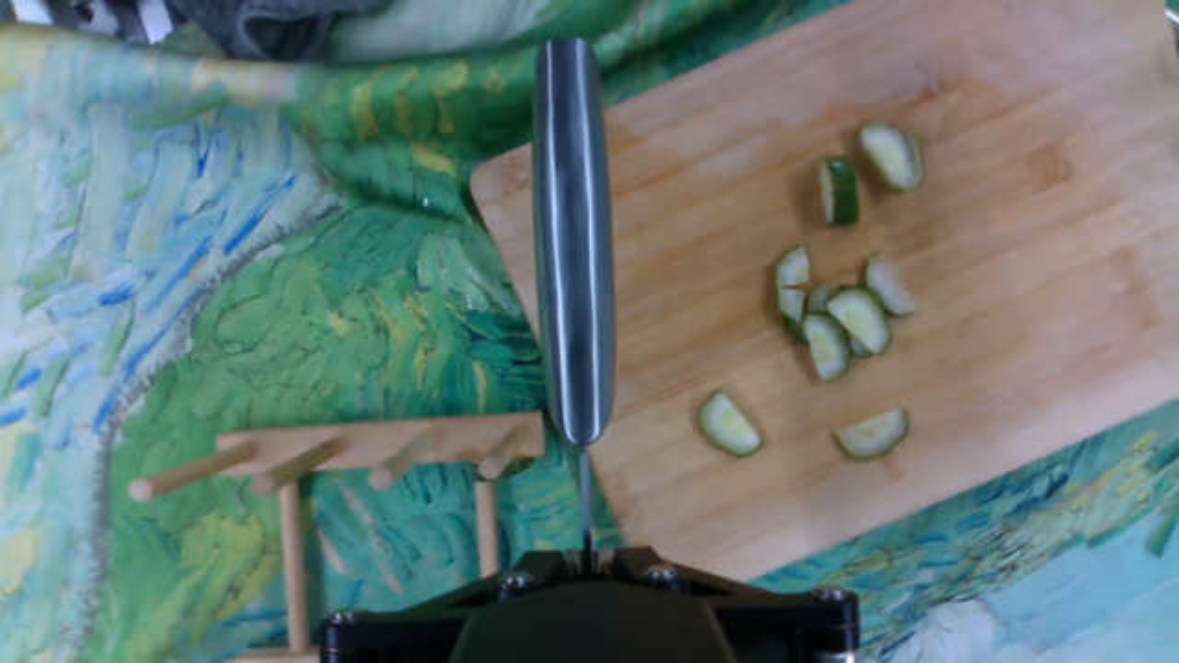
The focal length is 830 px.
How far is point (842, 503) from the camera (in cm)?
40.4
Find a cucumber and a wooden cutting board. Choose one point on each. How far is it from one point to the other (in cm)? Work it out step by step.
Cucumber: at (870, 439), depth ≈ 40.3 cm
Wooden cutting board: at (1028, 242), depth ≈ 40.0 cm
Offset in the image plane ≈ 12.1 cm
Depth offset = 40.3 - 40.0 = 0.3 cm
Total distance = sqrt(offset in the image plane^2 + depth offset^2) = sqrt(12.1^2 + 0.3^2) = 12.1 cm
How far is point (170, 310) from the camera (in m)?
0.415
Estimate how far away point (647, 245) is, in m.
0.400
